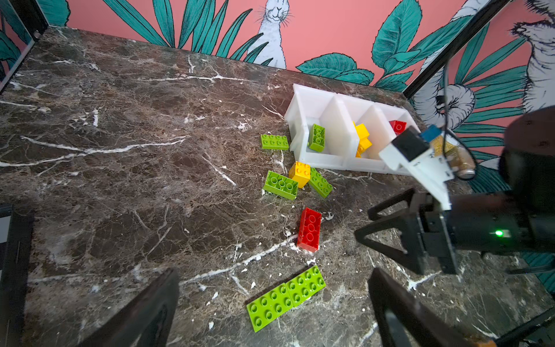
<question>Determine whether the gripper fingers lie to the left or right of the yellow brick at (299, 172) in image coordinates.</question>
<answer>left</answer>
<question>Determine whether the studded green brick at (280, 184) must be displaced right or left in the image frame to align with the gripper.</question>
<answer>left</answer>
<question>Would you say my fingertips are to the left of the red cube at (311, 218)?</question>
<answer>yes</answer>
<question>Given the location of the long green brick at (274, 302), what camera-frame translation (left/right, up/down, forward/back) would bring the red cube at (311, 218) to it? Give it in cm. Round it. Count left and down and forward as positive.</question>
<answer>+7, +9, -8</answer>
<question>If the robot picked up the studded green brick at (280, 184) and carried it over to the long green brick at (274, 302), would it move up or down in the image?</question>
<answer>down</answer>
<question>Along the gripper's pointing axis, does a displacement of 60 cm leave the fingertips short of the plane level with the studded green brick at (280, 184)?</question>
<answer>no</answer>
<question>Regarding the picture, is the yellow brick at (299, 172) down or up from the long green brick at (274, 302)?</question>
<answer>up</answer>
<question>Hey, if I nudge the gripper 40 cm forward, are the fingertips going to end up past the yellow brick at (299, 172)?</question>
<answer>yes</answer>
